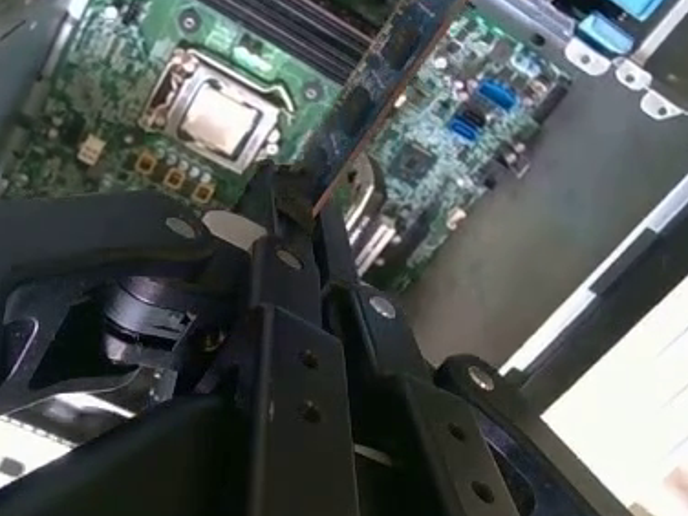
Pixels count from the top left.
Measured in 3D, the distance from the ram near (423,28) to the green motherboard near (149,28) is twenty-six centimetres.
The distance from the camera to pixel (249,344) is nine centimetres.
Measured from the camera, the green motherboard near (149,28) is thirty-seven centimetres away.
